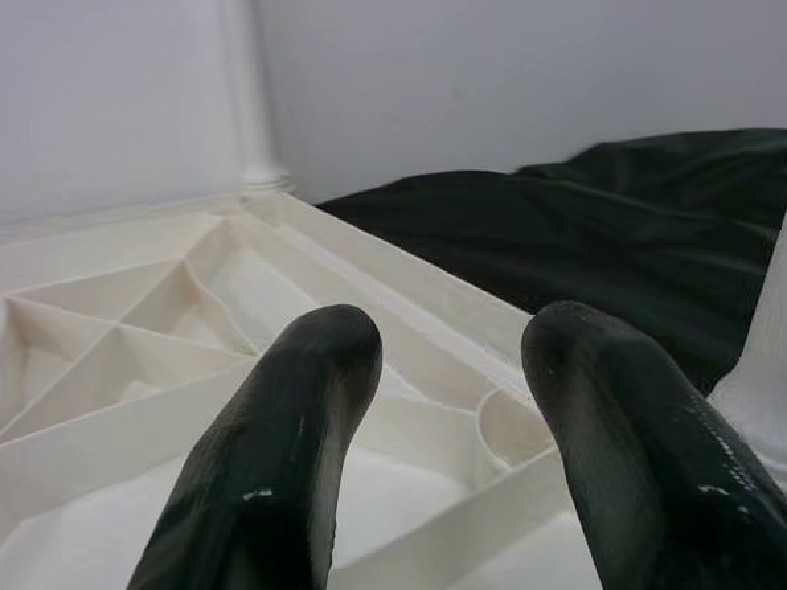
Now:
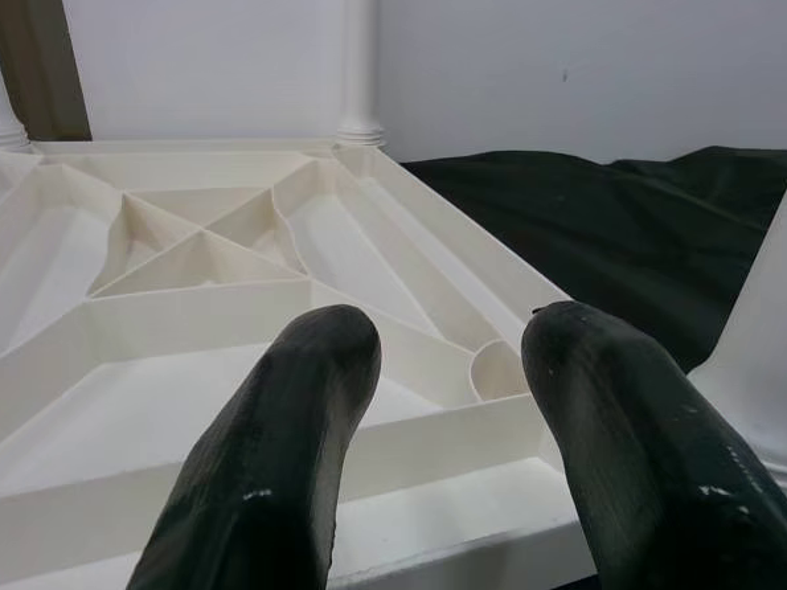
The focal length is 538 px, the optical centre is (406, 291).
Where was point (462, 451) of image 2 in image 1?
[498, 532]
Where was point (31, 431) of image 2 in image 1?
out of view
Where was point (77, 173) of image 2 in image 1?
out of view
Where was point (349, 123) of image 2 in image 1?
[253, 172]
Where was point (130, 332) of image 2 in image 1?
[51, 475]
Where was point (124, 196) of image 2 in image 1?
[8, 300]
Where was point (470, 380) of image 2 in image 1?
[483, 443]
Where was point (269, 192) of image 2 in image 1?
[183, 264]
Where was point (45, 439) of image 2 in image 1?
out of view
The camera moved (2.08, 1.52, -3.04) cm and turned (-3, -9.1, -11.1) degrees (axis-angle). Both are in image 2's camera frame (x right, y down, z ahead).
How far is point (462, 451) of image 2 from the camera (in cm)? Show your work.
Same point in image 1: (498, 532)
Lens distortion: small
With the camera's turn undone = (498, 532) rotated by (3, 9.1, 11.1) degrees = (538, 528)
Disparity in y = 528 - 451 = 77 px
Pixels from centre = 528 - 291 = 237 px
Depth = (focal length × move down - pixels from centre × move ahead) / disparity = (538 × 1.52 - 237 × (-3.04)) / 77 = (817.76 - (-720.48)) / 77 = 1538.24 / 77 = 20.0 cm
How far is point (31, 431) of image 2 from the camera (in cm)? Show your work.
Same point in image 1: out of view, so can't triangulate
Estimated depth ≈ 20.8 cm
